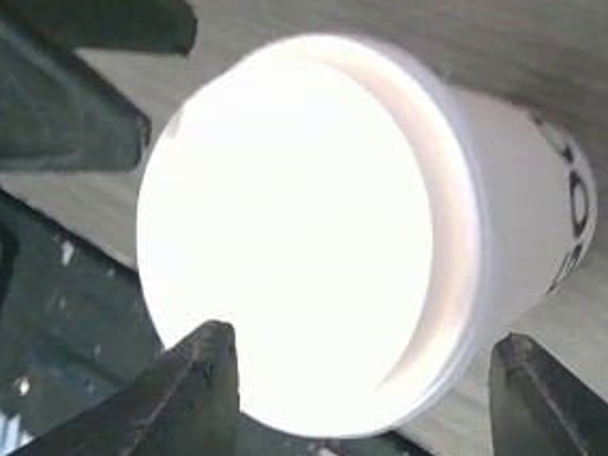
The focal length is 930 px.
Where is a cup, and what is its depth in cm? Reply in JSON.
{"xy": [369, 204], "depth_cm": 19.1}
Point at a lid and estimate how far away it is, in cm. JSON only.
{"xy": [287, 223], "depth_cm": 20.2}
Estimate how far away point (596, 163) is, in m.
0.286
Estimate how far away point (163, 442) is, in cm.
9.9
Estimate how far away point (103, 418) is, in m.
0.102
